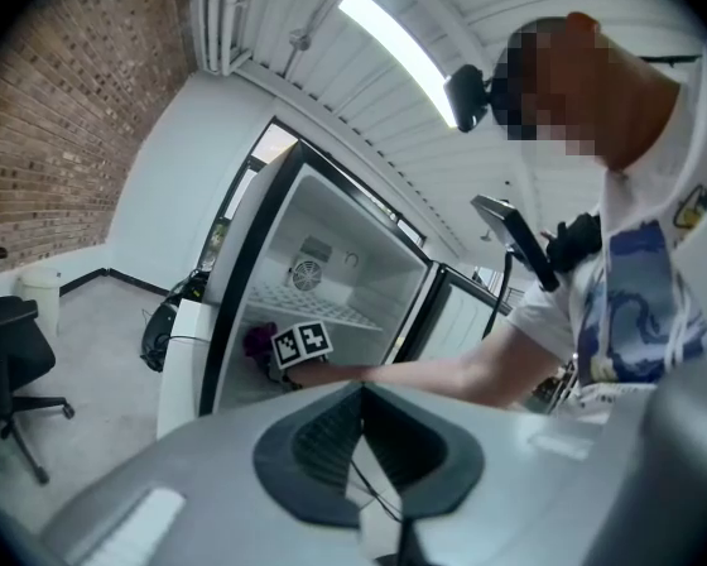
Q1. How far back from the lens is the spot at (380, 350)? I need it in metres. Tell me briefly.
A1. The spot at (380, 350) is at a depth of 0.446 m.

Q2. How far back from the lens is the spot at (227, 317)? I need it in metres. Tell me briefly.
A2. The spot at (227, 317) is at a depth of 0.200 m.

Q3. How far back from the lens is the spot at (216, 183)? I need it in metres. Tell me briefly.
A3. The spot at (216, 183) is at a depth of 1.768 m.

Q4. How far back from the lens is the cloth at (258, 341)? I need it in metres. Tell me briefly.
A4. The cloth at (258, 341) is at a depth of 0.387 m.

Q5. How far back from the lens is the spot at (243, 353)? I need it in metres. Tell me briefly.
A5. The spot at (243, 353) is at a depth of 0.420 m.

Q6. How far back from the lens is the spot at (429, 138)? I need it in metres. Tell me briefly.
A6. The spot at (429, 138) is at a depth of 1.698 m.

